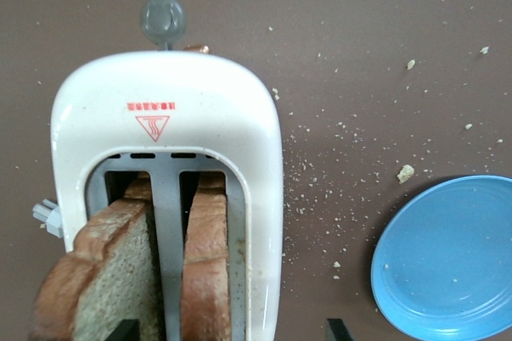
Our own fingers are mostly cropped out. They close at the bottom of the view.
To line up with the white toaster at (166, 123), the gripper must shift left.
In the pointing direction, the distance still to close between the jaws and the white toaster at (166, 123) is 11 mm.
